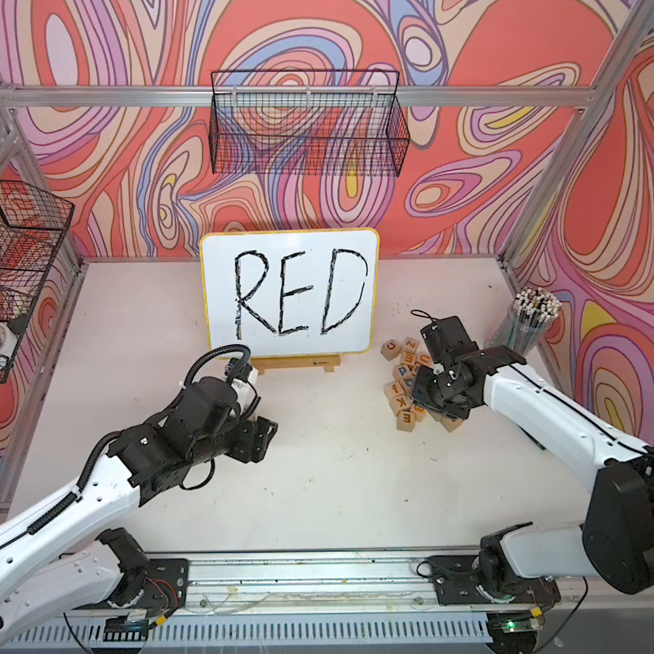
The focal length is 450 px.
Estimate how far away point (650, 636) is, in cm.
71.2
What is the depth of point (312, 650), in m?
0.700
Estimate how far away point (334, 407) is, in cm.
95.7
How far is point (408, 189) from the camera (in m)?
1.115
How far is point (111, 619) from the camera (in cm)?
72.0
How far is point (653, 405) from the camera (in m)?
0.789
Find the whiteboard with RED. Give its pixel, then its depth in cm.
(267, 293), 91.4 cm
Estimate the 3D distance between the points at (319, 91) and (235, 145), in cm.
22.9
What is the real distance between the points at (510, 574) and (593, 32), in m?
0.939
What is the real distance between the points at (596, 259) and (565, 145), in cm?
26.8
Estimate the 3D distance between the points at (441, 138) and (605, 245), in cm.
39.5
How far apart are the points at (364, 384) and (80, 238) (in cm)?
82.6
